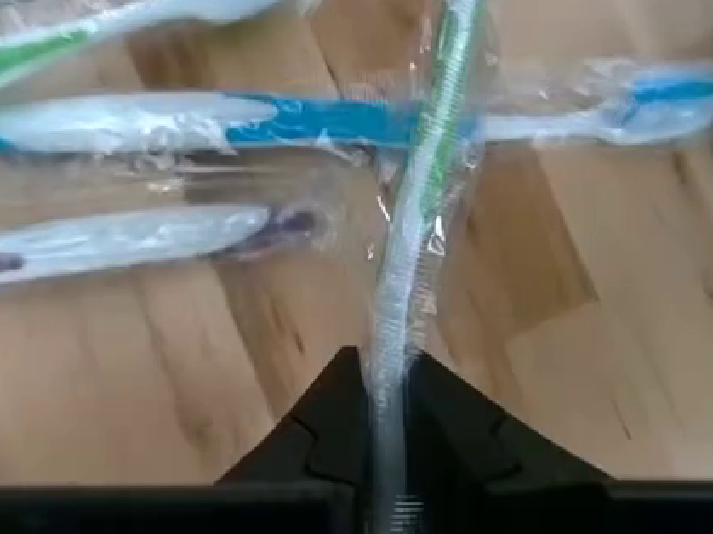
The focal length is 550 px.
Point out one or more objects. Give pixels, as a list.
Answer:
- wrapped green-handled toothbrush [421, 186]

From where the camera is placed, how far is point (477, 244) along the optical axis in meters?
0.14

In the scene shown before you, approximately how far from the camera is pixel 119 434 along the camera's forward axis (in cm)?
11.3

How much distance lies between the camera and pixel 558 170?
0.477 feet

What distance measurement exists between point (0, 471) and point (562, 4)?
17.8 cm

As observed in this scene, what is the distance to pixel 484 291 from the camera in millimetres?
136

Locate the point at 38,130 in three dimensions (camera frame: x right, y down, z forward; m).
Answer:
(-0.069, -0.030, 0.115)

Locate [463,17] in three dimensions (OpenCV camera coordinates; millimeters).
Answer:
(28, -65, 145)

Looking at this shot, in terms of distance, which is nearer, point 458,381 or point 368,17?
point 458,381

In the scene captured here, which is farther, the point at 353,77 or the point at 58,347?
the point at 353,77

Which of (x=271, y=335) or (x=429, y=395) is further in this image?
(x=271, y=335)

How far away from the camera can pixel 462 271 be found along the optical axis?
0.444 feet

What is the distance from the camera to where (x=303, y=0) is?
13.7cm

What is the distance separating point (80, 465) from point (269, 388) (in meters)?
0.04

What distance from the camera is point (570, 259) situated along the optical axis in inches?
5.60

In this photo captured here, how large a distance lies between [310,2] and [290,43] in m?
0.01

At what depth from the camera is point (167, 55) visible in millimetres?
127

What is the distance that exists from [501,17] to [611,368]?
96mm
